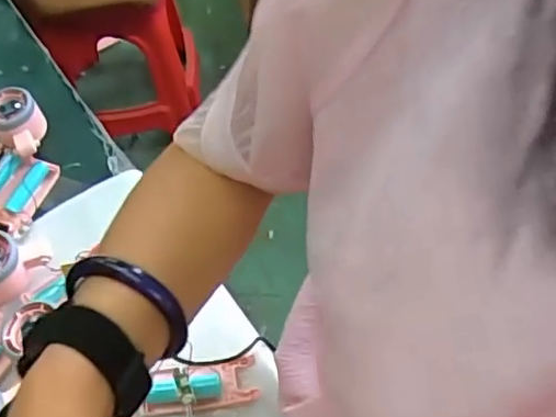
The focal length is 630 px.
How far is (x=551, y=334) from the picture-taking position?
0.222 metres

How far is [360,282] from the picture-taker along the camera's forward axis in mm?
269

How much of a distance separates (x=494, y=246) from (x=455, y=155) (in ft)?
0.120

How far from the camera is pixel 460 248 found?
244mm

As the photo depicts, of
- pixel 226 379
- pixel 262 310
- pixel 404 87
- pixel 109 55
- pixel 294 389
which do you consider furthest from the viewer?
pixel 109 55

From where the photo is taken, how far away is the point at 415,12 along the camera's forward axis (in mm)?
243

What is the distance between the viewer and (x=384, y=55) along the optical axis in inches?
10.11

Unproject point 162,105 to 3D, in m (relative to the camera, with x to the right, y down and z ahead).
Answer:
(-0.273, -0.243, 1.462)

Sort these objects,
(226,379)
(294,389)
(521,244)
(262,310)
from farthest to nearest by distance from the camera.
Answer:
1. (262,310)
2. (226,379)
3. (294,389)
4. (521,244)

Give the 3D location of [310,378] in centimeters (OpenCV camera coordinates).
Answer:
(2.2, 11.6, 44.3)

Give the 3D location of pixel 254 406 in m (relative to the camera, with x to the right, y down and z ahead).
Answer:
(-0.021, 0.172, 0.561)

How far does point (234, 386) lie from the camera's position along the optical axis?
1.842 feet

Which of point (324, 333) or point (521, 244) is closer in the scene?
point (521, 244)

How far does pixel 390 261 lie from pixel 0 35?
2.420 ft

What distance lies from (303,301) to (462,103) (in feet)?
0.864

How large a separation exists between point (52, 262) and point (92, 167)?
0.453ft

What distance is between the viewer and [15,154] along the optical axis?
70.0 centimetres

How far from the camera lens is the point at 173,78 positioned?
4.809 feet

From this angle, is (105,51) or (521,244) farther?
(105,51)

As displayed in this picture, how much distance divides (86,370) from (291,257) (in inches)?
16.85

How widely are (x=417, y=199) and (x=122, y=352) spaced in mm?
148

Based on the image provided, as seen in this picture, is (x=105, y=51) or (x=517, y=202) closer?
(x=517, y=202)

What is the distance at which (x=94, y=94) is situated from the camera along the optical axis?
1763mm
